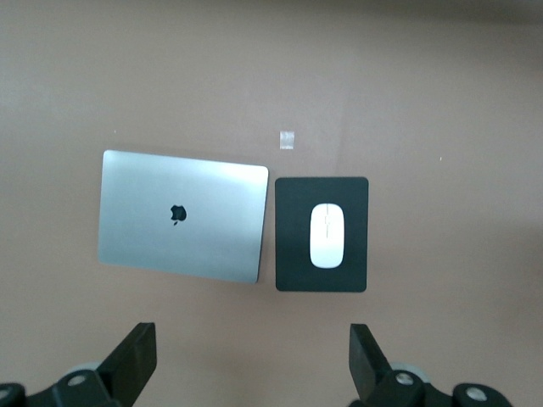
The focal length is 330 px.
Depth reading at the white mouse near (327,232)?
A. 38.9 inches
B. 65.9 inches
C. 23.0 inches
Answer: C
sideways offset the white mouse near (327,232) vs gripper
A. 4.1 inches to the right
B. 4.1 inches to the left
Answer: A
